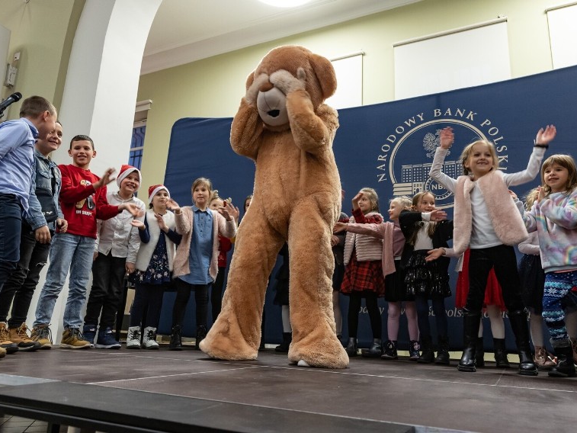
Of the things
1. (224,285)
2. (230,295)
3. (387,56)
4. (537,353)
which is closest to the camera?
(230,295)

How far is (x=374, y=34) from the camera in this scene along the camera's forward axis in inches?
228

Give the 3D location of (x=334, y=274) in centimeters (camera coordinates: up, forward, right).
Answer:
(-48, 379, 38)

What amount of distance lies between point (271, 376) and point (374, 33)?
5180mm

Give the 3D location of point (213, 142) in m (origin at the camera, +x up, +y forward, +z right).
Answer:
(0.78, 4.87, -0.80)

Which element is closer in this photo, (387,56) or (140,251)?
(140,251)

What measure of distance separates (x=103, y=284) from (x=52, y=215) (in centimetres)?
77

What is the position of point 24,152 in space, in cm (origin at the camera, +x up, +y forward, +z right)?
(32, 234, -133)

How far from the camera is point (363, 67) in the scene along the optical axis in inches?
226

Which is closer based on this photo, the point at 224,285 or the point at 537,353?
the point at 537,353

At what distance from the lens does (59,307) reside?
142 inches

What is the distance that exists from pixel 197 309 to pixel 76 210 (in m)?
1.17

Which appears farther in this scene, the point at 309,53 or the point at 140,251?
the point at 140,251

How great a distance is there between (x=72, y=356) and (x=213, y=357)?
0.69m

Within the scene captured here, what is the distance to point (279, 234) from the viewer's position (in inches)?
92.7

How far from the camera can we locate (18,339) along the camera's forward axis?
100 inches

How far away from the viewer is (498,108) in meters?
3.77

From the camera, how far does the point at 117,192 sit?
12.0ft

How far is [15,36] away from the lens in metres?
4.65

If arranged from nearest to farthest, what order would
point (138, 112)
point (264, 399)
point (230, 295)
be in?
point (264, 399)
point (230, 295)
point (138, 112)

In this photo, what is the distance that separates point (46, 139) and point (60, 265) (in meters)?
0.79

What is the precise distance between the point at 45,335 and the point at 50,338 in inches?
5.1

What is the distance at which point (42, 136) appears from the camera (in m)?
2.66
